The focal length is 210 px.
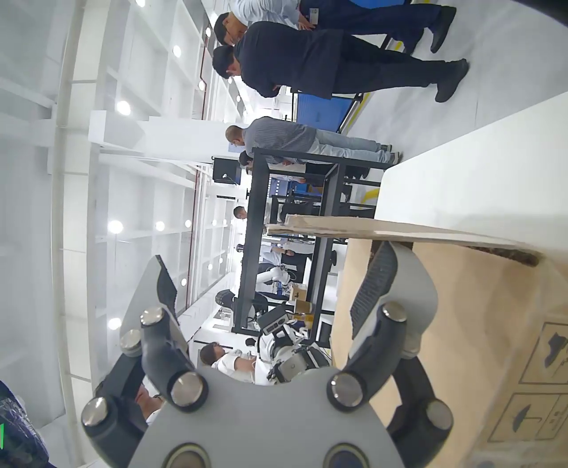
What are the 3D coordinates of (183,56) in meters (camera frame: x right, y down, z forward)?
(-2.095, -3.849, 4.438)

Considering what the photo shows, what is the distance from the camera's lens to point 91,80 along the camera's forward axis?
2865mm

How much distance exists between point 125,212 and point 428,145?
4785mm

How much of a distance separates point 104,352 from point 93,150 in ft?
11.81

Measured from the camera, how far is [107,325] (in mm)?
3857

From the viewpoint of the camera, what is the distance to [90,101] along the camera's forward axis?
2.95 metres

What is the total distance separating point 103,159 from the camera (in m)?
3.47

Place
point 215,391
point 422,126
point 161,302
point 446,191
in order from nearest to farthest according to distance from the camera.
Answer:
point 215,391
point 161,302
point 446,191
point 422,126

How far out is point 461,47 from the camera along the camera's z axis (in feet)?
3.68

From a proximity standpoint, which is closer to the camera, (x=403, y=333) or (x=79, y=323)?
(x=403, y=333)

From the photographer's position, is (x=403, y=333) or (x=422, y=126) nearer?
(x=403, y=333)

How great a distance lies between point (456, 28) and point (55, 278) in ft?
17.89

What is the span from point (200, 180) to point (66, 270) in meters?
3.13

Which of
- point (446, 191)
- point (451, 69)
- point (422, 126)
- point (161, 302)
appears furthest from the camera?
point (422, 126)

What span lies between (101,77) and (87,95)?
1.140ft

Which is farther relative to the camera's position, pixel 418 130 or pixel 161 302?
pixel 418 130

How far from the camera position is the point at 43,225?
3.07m

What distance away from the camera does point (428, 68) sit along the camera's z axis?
1.16m

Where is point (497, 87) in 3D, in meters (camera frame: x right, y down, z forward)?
(1.014, -0.678, 0.880)

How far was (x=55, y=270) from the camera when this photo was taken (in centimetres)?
316.9

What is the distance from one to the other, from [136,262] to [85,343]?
1.59 metres

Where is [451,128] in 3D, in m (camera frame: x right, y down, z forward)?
(1.008, -0.607, 1.183)

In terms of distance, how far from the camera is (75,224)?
321.2 cm
